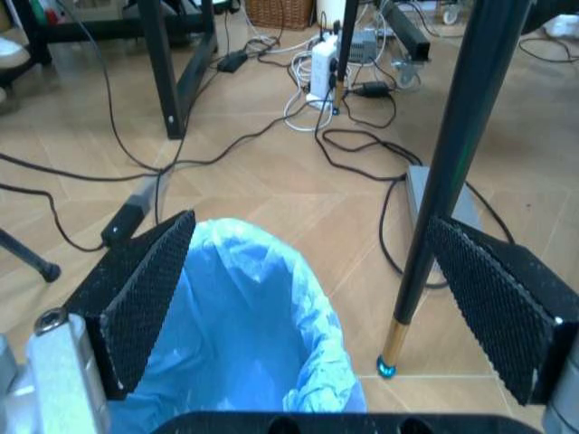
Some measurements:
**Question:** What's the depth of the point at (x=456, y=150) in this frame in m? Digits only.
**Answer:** 0.327

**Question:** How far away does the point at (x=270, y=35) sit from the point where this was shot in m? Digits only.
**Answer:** 1.701

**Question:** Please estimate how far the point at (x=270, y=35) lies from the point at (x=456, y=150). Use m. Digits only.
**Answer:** 1.590

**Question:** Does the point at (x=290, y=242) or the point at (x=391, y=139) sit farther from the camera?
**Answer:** point at (x=391, y=139)

